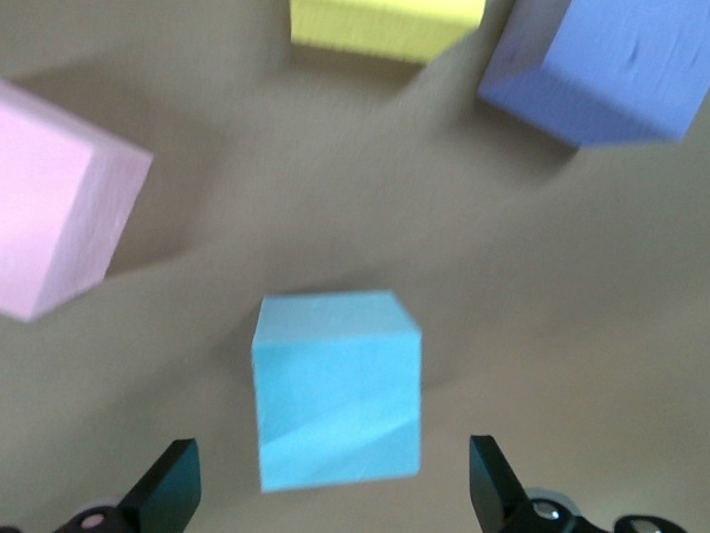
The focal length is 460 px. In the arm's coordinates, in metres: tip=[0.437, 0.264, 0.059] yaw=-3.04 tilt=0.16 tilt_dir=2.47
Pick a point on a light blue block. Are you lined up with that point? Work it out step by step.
Light blue block: at (334, 357)
Spot straight below the gripper: (333, 434)
Error right in the picture ~ 0.000 m
Error up in the picture ~ 0.031 m
Picture right, in the arm's axes = (cos(yaw), sin(yaw)) = (cos(-3.04), sin(-3.04)) = (-0.995, -0.101)
Picture up, in the arm's axes = (-sin(yaw), cos(yaw)) = (0.101, -0.995)
Move = error right * picture right + error up * picture up = 0.000 * (-0.995, -0.101) + 0.031 * (0.101, -0.995) = (0.003, -0.031) m
Goal = tip + move = (0.437, 0.264) + (0.003, -0.031) = (0.440, 0.233) m
Length of the move = sqrt(0.003**2 + (-0.031)**2) = 0.031 m
Lined up (within 0.02 m)? 0.031 >= 0.02, so no
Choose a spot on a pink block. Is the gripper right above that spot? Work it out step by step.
Pink block: at (63, 180)
Spot straight below the gripper: (333, 434)
Error right in the picture ~ -0.080 m
Error up in the picture ~ 0.094 m
Picture right, in the arm's axes = (cos(yaw), sin(yaw)) = (cos(-3.04), sin(-3.04)) = (-0.995, -0.101)
Picture up, in the arm's axes = (-sin(yaw), cos(yaw)) = (0.101, -0.995)
Move = error right * picture right + error up * picture up = -0.080 * (-0.995, -0.101) + 0.094 * (0.101, -0.995) = (0.089, -0.085) m
Goal = tip + move = (0.437, 0.264) + (0.089, -0.085) = (0.526, 0.179) m
Length of the move = sqrt(0.089**2 + (-0.085)**2) = 0.123 m
Lined up (within 0.02 m)? 0.123 >= 0.02, so no
